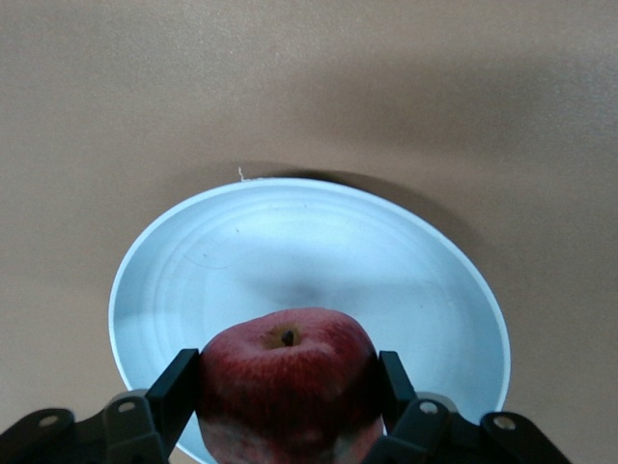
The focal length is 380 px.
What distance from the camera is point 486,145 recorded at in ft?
0.508

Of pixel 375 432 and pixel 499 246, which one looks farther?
pixel 499 246

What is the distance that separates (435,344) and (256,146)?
0.131 metres

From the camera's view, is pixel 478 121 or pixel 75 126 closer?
pixel 478 121

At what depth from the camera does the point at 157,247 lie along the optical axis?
178mm

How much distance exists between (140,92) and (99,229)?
77 millimetres

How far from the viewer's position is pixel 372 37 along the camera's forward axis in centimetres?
14.5

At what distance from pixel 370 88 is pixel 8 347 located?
272 millimetres

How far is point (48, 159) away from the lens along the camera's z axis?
18.5 centimetres

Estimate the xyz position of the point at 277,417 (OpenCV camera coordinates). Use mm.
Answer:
(-11, 59, 121)

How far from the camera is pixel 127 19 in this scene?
15.5 centimetres

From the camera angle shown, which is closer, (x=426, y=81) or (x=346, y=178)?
(x=426, y=81)

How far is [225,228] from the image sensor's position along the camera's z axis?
6.96 inches

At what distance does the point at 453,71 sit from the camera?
0.146m

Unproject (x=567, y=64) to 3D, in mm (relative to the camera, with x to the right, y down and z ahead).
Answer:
(96, -65, 140)

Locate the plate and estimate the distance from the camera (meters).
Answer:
(309,257), 0.181 meters

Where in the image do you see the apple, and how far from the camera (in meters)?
(287, 382), 0.126 meters

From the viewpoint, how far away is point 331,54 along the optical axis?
0.150m

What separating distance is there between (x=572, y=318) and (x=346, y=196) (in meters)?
0.127
